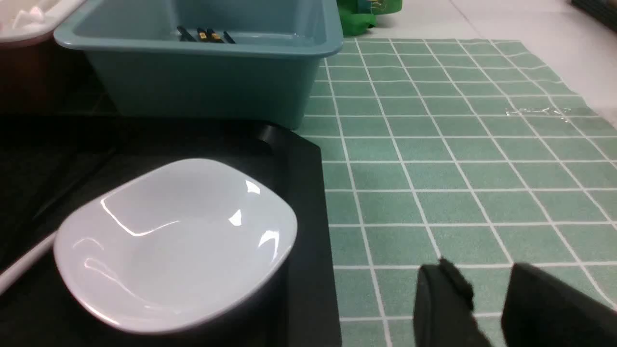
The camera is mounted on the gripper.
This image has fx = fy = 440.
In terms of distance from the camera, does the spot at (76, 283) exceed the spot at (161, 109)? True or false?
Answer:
false
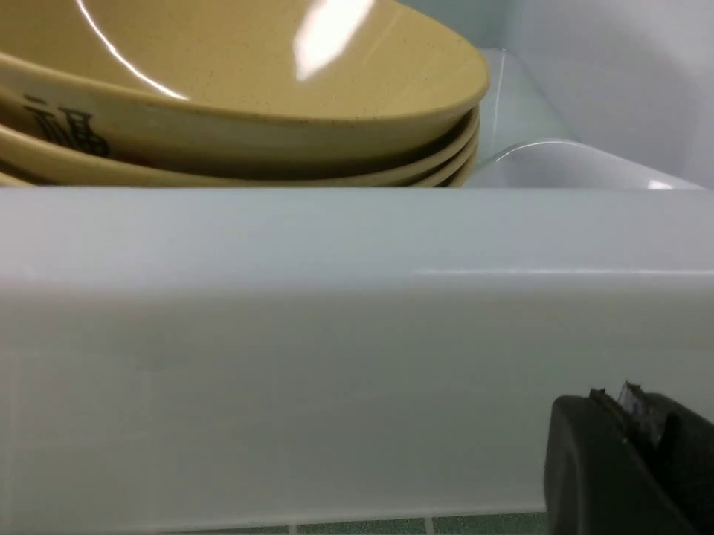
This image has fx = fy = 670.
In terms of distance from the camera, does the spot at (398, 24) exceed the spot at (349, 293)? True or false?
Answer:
true
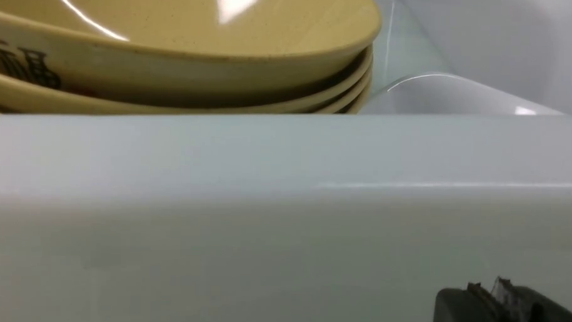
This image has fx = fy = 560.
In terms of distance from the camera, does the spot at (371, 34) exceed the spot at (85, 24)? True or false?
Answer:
false
